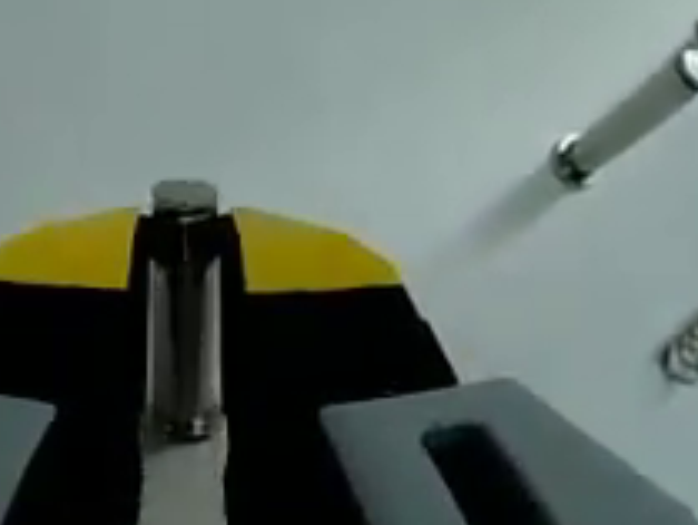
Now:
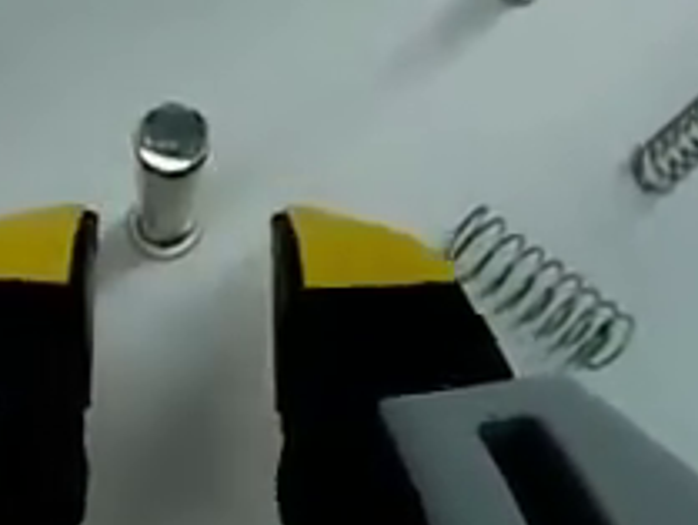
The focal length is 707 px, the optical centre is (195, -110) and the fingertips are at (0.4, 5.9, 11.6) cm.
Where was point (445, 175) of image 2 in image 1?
[488, 360]
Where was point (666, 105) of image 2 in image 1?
[696, 296]
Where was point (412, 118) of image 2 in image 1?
[462, 303]
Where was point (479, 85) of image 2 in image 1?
[530, 273]
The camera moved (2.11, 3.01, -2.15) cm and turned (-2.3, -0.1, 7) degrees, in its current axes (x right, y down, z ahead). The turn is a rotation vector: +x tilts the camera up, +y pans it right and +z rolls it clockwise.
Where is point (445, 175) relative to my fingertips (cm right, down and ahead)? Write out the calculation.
In image 1: (488, 360)
Lens distortion: too large to triangulate
Estimated depth ≈ 15.6 cm
Right of the camera ≈ 6.1 cm
Down from the camera ≈ 7.0 cm
From the fingertips = (right, down, depth) - fingertips = (6.1, 7.0, 15.6) - (0.4, 5.9, 11.6) = (5.7, 1.1, 4.0) cm
Would closing now pinch that exact spot? no
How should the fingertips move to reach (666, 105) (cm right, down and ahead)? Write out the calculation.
In image 1: (696, 296)
Lens distortion: too large to triangulate
Estimated depth ≈ 16.7 cm
Right of the camera ≈ 13.8 cm
Down from the camera ≈ 6.3 cm
From the fingertips = (right, down, depth) - fingertips = (13.8, 6.3, 16.7) - (0.4, 5.9, 11.6) = (13.4, 0.4, 5.1) cm
Would closing now pinch that exact spot? no
